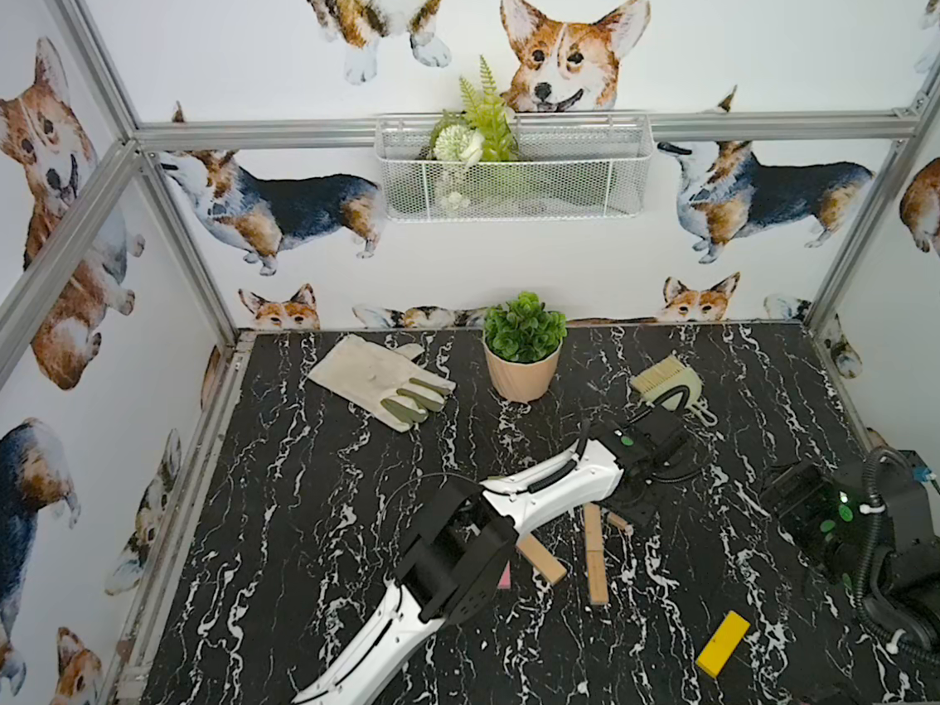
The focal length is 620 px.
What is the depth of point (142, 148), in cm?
93.5
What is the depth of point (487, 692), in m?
0.812
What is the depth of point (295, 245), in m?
1.124
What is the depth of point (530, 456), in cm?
104.4
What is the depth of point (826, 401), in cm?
112.6
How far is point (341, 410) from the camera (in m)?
1.121
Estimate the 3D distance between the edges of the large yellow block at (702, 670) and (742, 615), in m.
0.094
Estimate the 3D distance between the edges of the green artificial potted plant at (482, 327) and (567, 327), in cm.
14.3
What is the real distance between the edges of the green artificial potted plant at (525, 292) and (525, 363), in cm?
12.0
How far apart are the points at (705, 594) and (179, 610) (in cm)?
75.8
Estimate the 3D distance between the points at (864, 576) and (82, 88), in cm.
109.6
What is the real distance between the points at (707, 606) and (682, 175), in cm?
68.5
